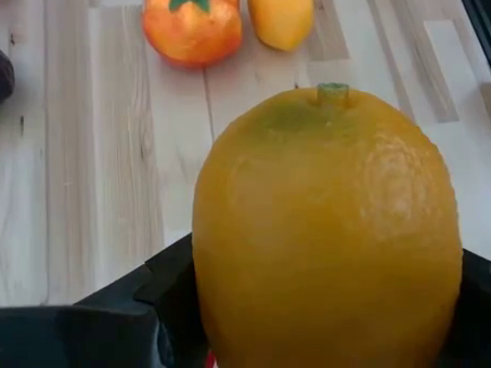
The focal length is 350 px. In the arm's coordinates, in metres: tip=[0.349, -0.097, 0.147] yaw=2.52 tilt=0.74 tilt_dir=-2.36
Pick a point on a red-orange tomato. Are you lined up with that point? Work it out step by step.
Red-orange tomato: at (192, 18)
Going straight down, the gripper lands at: (308, 238)
Error right in the picture ≈ -0.055 m
Error up in the picture ≈ 0.168 m
Picture right, in the arm's axes = (cos(yaw), sin(yaw)) = (cos(2.52), sin(2.52)) = (-0.813, 0.582)
Picture up, in the arm's axes = (-sin(yaw), cos(yaw)) = (-0.582, -0.813)
Move = error right × picture right + error up × picture up = -0.055 × (-0.813, 0.582) + 0.168 × (-0.582, -0.813) = (-0.053, -0.169) m
Goal = tip + move = (0.349, -0.097) + (-0.053, -0.169) = (0.296, -0.266) m
Length of the move = √((-0.053)² + (-0.169)²) = 0.177 m
Lined up (within 0.02 m)? 0.177 ≥ 0.02, so no
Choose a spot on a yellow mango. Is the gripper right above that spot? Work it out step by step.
Yellow mango: at (281, 9)
Going straight down, the gripper lands at: (308, 238)
Error right in the picture ≈ 0.008 m, ignoring height (the point only appears left of the landing spot because of the viewpoint)
Error up in the picture ≈ 0.198 m
Picture right, in the arm's axes = (cos(yaw), sin(yaw)) = (cos(2.52), sin(2.52)) = (-0.813, 0.582)
Picture up, in the arm's axes = (-sin(yaw), cos(yaw)) = (-0.582, -0.813)
Move = error right × picture right + error up × picture up = 0.008 × (-0.813, 0.582) + 0.198 × (-0.582, -0.813) = (-0.122, -0.156) m
Goal = tip + move = (0.349, -0.097) + (-0.122, -0.156) = (0.227, -0.253) m
Length of the move = √((-0.122)² + (-0.156)²) = 0.198 m
Lined up (within 0.02 m)? 0.198 ≥ 0.02, so no
